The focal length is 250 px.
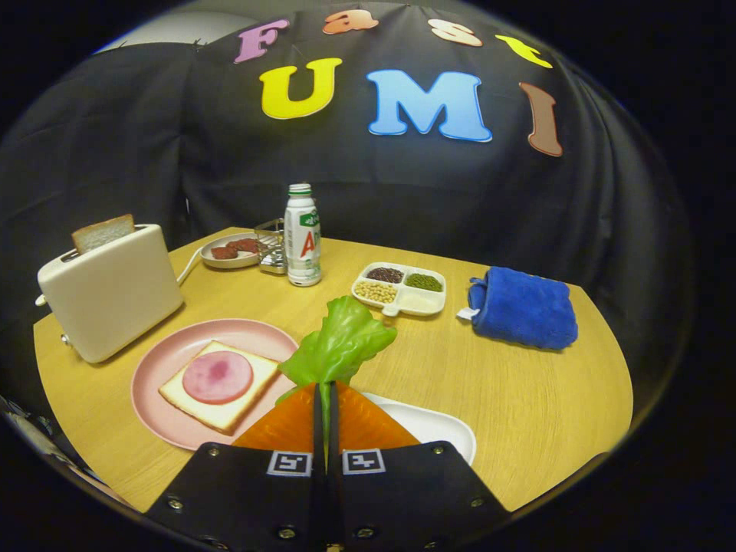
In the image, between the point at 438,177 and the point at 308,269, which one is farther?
the point at 438,177

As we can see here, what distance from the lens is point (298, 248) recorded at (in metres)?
0.419

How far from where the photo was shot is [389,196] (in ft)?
2.308

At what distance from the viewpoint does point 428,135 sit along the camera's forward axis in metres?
0.590

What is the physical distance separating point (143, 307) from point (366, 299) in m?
0.340

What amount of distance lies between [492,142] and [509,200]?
0.195 metres

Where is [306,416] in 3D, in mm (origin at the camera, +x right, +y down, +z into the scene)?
(-24, 68, 88)

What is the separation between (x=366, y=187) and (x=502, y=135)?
0.462 metres

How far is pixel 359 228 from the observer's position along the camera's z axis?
30.28 inches

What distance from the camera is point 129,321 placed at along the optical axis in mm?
219

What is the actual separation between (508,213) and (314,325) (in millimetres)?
623

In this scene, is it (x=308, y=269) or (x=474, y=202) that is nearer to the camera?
(x=308, y=269)

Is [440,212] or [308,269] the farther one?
[440,212]

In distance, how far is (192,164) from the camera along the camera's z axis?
83.8 centimetres

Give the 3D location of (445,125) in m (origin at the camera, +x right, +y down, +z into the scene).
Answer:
(0.239, -0.481, 0.560)

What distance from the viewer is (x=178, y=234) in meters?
0.928

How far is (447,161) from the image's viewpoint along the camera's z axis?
0.610 meters

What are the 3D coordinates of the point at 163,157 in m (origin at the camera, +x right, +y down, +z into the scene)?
(-0.890, -0.651, 0.732)

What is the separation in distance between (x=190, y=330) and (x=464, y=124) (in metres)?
0.815

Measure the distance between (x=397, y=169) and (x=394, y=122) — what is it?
0.561 ft

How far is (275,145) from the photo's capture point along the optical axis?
2.381ft
